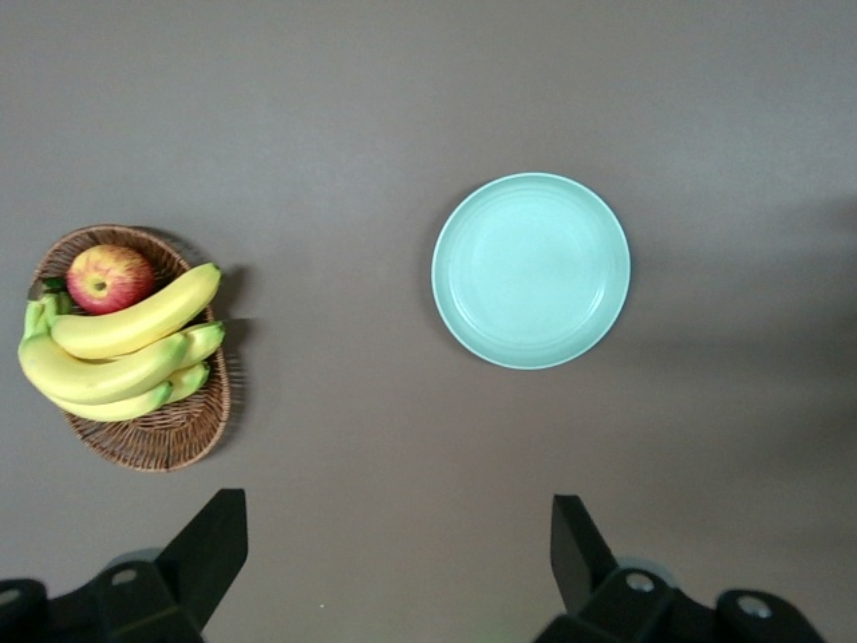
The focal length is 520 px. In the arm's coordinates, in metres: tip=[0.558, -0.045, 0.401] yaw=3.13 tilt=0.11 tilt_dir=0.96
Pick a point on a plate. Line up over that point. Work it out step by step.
Plate: pixel (530, 264)
Where the gripper would land: (445, 322)
Error right in the picture ≈ 0.089 m
Error up in the picture ≈ 0.057 m
Picture right, in the arm's axes = (cos(yaw), sin(yaw)) = (cos(3.13), sin(3.13)) = (-1.000, 0.012)
Picture up, in the arm's axes = (-sin(yaw), cos(yaw)) = (-0.012, -1.000)
Move = error right * picture right + error up * picture up = 0.089 * (-1.000, 0.012) + 0.057 * (-0.012, -1.000) = (-0.090, -0.056) m
Target = tip + move = (0.558, -0.045) + (-0.090, -0.056) = (0.468, -0.101) m
Distance to move = sqrt((-0.090)^2 + (-0.056)^2) = 0.106 m
Lined up to begin with (within 0.02 m)? 0.106 >= 0.02, so no
